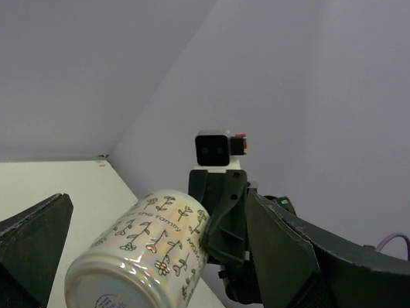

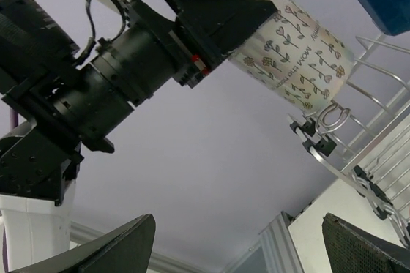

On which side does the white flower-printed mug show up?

right

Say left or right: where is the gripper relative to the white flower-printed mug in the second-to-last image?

right

